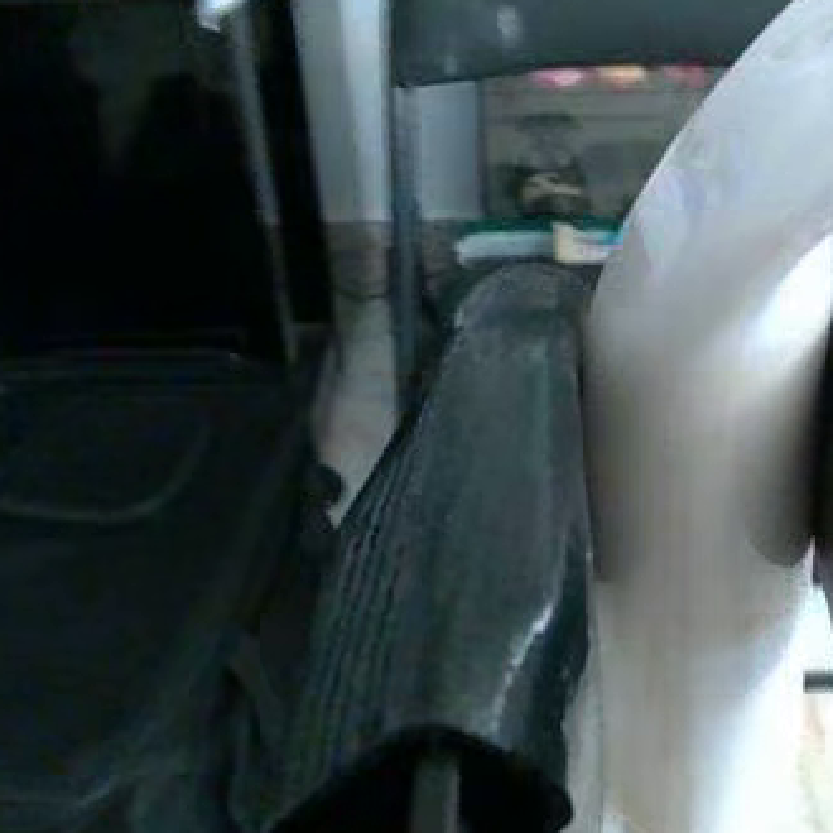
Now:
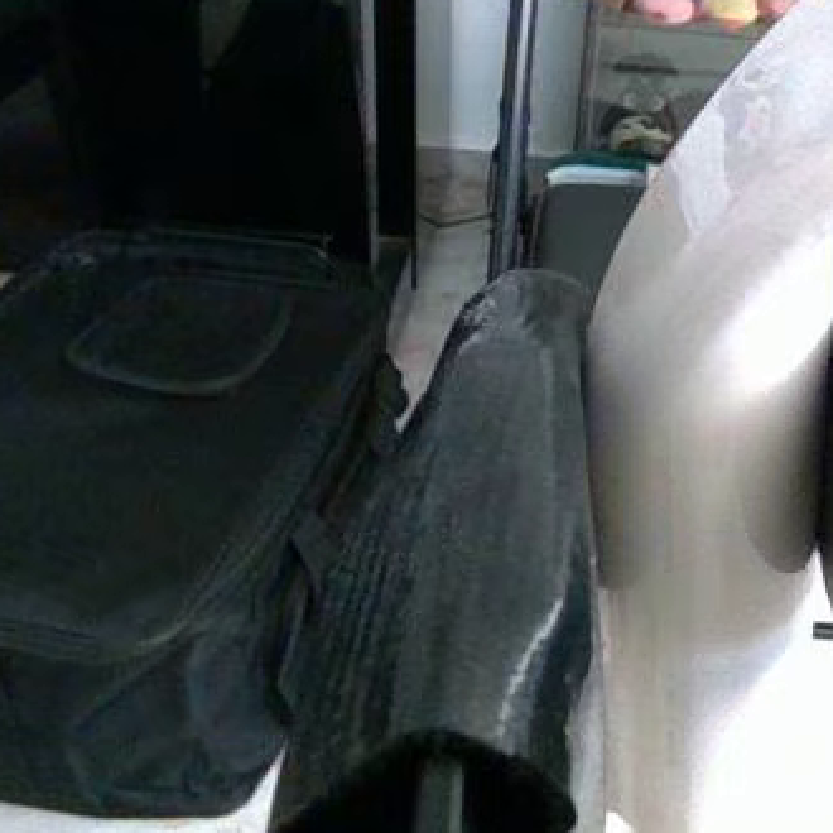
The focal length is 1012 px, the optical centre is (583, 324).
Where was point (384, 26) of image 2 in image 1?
[277, 120]
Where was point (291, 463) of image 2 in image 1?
[222, 584]
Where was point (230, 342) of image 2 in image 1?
[151, 462]
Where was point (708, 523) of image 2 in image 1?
moved
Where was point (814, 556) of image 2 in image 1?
on the gripper
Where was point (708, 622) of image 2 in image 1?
moved
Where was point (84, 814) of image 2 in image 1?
out of view
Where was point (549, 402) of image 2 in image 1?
on the gripper
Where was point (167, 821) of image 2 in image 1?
out of view
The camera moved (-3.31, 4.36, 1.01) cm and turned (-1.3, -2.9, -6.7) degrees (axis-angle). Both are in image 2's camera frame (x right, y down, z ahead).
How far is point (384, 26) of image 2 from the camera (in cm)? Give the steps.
Match in image 1: (277, 120)
Lens distortion: small
Without the rotation = (277, 120) rotated by (1.3, 2.9, 6.7) degrees = (357, 68)
Shift in y = 68 - 26 = 42 px
Pixels from centre = 68 - 324 = -256 px
Depth = (focal length * move down - pixels from centre * move ahead) / shift = (1012 * 4.36 - (-256) * 1.01) / 42 = (4412.32 - (-258.56)) / 42 = 4670.88 / 42 = 111.2 cm
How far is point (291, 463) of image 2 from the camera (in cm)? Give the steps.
Match in image 1: (222, 584)
Lens distortion: small
Without the rotation = (222, 584) rotated by (1.3, 2.9, 6.7) degrees = (255, 516)
Shift in y = 516 - 463 = 53 px
Pixels from centre = 516 - 324 = 192 px
Depth = (focal length * move down - pixels from centre * move ahead) / shift = (1012 * 4.36 - 192 * 1.01) / 53 = (4412.32 - 193.92) / 53 = 4218.4 / 53 = 79.6 cm
